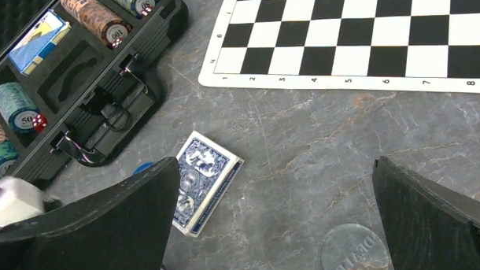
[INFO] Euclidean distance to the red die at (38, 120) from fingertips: 40.5 cm
